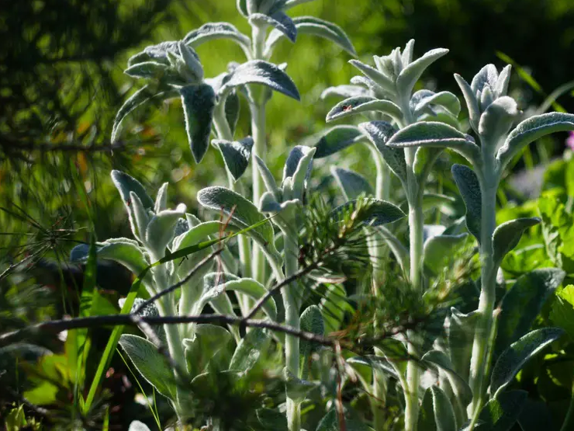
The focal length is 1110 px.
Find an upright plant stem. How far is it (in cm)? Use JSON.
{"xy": [484, 297], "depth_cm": 79.8}
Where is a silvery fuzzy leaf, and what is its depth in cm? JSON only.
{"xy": [539, 131], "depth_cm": 78.1}
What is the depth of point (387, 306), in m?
0.687
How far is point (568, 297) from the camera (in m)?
0.859
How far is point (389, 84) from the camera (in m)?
0.837
